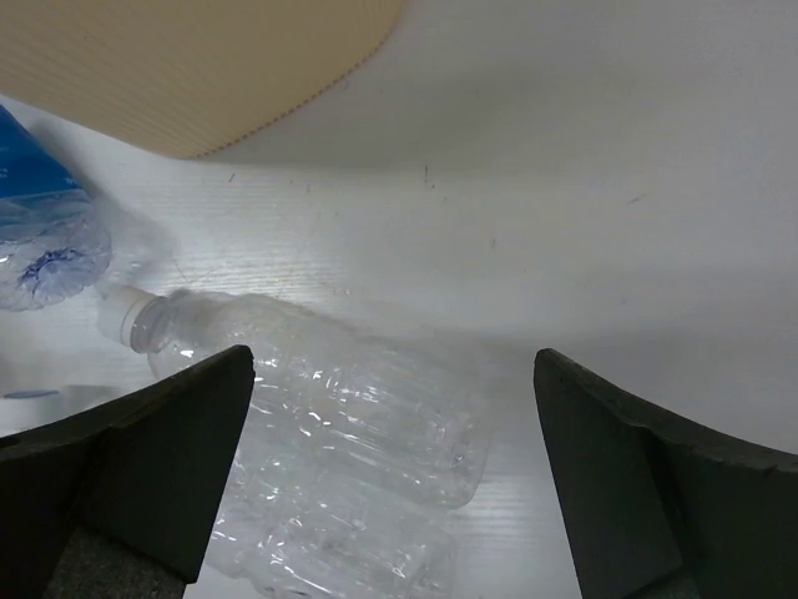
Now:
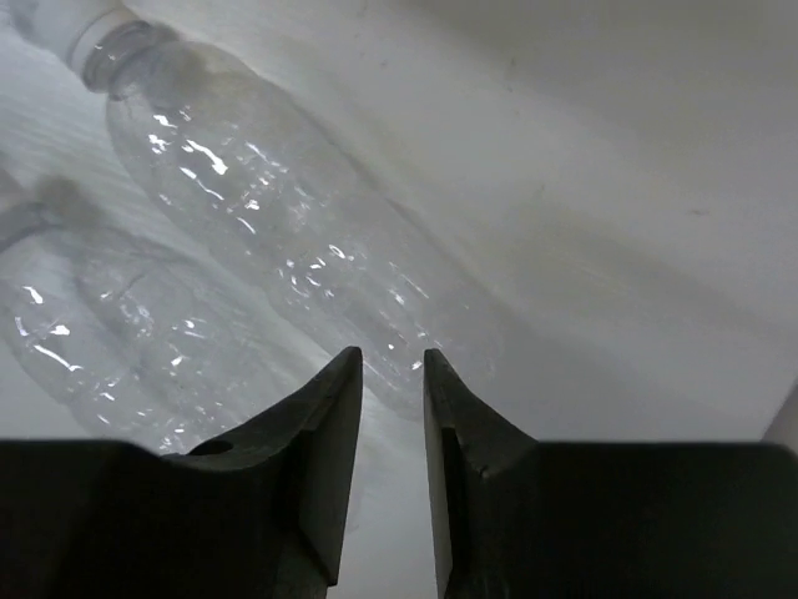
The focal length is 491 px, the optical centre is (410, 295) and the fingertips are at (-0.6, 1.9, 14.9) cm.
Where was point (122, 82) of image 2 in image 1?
[156, 339]
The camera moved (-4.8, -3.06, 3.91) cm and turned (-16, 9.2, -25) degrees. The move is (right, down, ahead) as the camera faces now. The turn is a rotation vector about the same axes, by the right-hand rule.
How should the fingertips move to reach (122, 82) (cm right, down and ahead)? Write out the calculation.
Match in image 1: (156, 339)
Lens distortion: small
Without the rotation = (156, 339) rotated by (16, -9.2, 25) degrees = (70, 52)
Disparity in x = 70 - 122 = -52 px
Pixels from centre = 70 - 410 = -340 px
Depth = (focal length · move right - pixels from centre · move ahead) / disparity = (491 · (-4.8) - (-340) · 3.91) / (-52) = (-2356.8 - (-1329.4)) / (-52) = -1027.4 / (-52) = 19.8 cm
Right of the camera ≈ -11.8 cm
Down from the camera ≈ -8.7 cm
Offset = (right, down, depth) - fingertips = (-11.8, -8.7, 19.8) - (-0.6, 1.9, 14.9) = (-11.2, -10.6, 4.9) cm
Is that point where the fingertips would close? no
